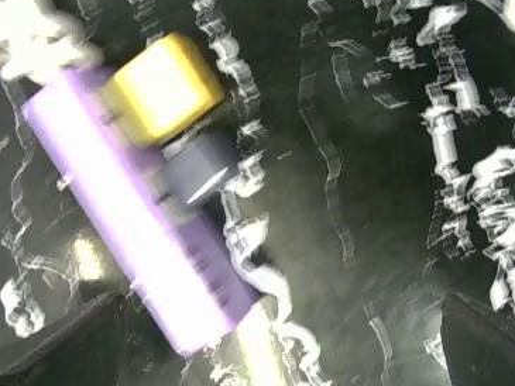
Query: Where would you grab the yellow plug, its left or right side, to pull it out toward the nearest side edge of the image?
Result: Left
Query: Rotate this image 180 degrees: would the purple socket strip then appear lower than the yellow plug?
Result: No
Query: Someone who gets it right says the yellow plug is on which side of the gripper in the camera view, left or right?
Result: Left
